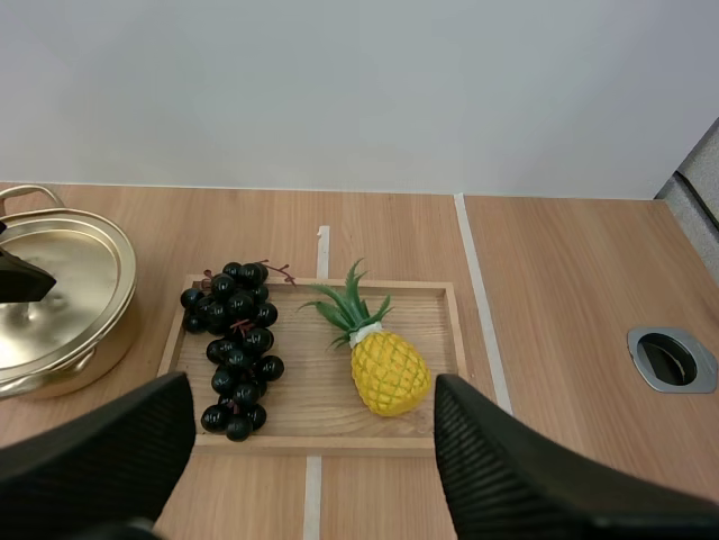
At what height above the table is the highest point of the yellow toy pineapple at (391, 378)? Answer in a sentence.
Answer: It reaches 68 millimeters.
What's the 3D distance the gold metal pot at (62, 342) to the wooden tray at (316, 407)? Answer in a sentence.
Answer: I'd say 200 millimeters.
